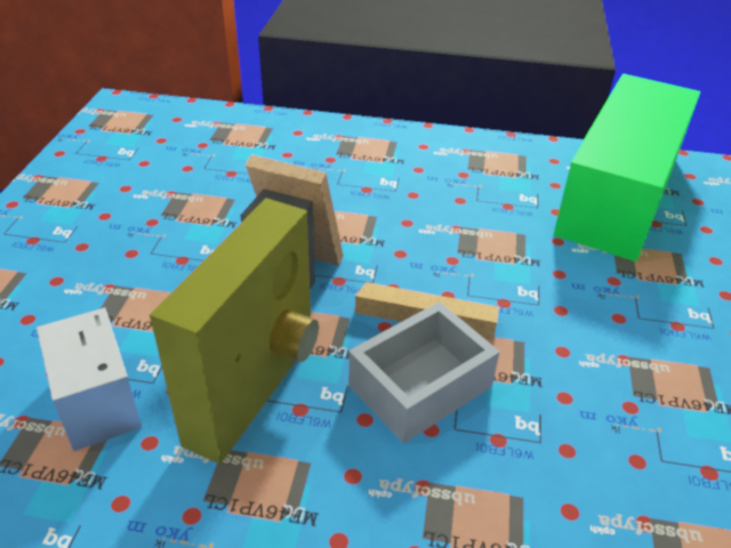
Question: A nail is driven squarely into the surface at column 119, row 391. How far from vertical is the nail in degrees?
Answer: Around 90 deg.

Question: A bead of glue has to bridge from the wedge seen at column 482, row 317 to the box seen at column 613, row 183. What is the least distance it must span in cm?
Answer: Around 14.7 cm.

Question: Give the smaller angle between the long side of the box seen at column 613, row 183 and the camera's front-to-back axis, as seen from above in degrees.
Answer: Around 27 deg.

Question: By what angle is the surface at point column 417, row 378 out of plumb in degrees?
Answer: Around 90 deg.

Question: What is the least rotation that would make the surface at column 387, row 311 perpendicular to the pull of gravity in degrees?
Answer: Around 90 deg.

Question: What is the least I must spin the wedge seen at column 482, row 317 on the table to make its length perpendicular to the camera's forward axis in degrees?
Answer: Around 14 deg.

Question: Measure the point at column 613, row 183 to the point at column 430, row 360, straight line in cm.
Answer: Around 28.6 cm.

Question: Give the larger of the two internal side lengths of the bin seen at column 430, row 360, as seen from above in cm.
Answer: Around 9.0 cm.

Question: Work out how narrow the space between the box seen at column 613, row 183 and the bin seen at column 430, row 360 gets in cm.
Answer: Around 22.5 cm.

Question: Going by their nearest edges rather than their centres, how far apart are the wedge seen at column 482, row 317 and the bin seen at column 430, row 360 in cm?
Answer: Around 1.1 cm.

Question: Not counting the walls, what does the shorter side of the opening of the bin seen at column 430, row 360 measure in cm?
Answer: Around 6.3 cm.

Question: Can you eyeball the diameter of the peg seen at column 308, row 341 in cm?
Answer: Around 4.0 cm.

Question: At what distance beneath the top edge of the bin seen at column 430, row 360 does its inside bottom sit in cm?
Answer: Around 3.9 cm.

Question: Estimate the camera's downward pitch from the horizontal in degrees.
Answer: Around 41 deg.

